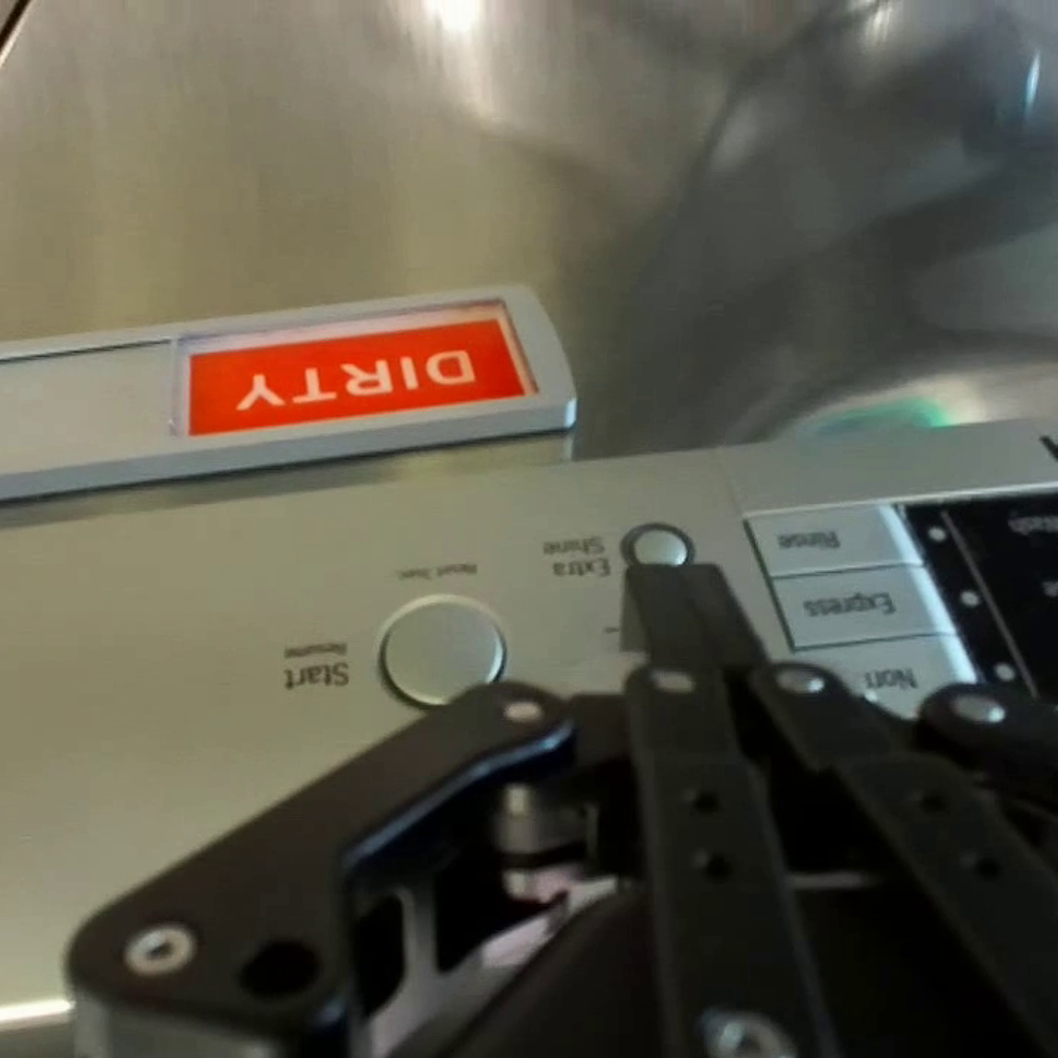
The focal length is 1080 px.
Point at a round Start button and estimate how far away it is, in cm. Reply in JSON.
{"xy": [443, 650], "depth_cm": 18.5}
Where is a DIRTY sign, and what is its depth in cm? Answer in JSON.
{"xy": [363, 368], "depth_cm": 25.0}
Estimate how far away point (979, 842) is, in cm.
9.2
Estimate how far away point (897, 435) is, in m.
0.219
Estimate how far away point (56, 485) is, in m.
0.223
